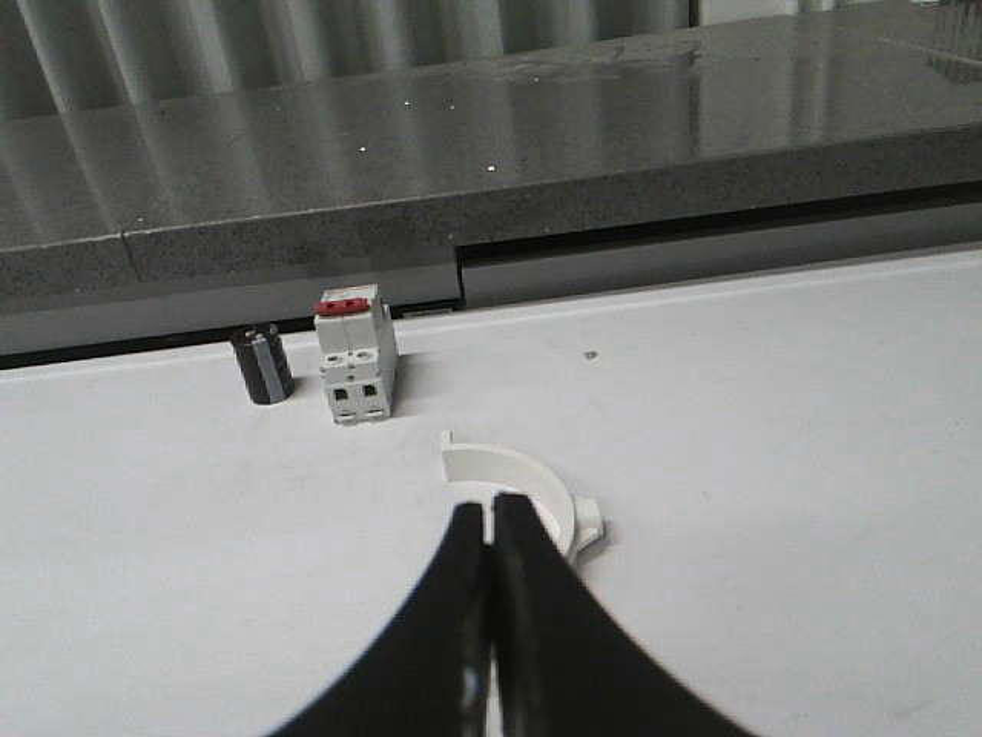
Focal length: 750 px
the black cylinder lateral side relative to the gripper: Left
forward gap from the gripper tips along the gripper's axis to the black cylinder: 346 mm
